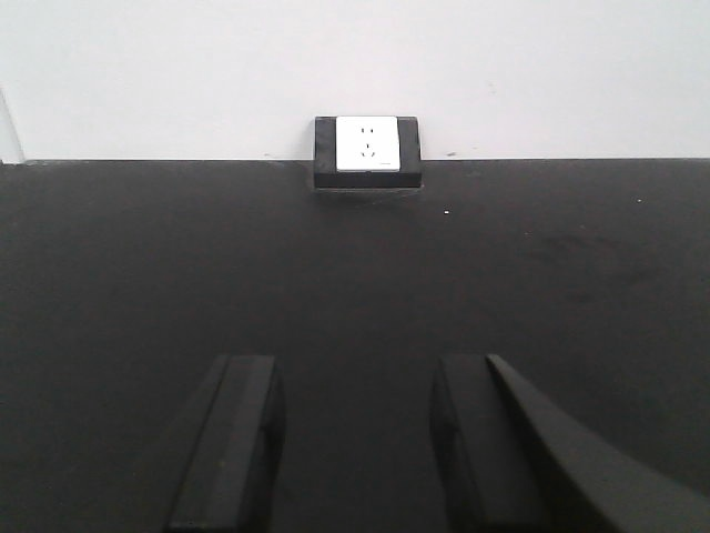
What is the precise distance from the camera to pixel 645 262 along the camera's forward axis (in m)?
0.61

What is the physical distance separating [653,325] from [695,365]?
52 mm

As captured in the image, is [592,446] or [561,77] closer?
[592,446]

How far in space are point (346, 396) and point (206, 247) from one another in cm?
26.8

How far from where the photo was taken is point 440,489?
386 mm

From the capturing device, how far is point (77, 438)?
0.42 meters

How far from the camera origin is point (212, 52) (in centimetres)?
72.3

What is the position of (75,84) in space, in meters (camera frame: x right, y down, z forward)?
(-0.372, -0.220, 0.742)

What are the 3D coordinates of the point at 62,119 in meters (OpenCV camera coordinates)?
(-0.404, -0.181, 0.768)

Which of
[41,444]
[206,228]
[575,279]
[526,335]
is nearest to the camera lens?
[41,444]

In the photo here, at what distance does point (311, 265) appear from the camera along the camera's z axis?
598mm

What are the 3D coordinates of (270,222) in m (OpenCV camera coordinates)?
(-0.103, -0.033, 0.671)

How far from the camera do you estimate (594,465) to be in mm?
77

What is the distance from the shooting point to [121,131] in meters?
0.78

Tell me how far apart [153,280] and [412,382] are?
0.956 ft

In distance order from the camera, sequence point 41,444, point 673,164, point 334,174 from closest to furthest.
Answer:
point 41,444 → point 334,174 → point 673,164

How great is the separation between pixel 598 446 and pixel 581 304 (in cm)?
50.5

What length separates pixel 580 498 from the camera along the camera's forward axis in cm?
7.0

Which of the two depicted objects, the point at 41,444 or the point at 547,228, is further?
the point at 547,228

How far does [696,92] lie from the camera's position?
77.3 cm

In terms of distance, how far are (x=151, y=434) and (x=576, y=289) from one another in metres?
0.42

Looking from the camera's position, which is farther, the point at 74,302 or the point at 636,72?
the point at 636,72

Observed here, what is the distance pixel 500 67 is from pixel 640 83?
0.20 metres
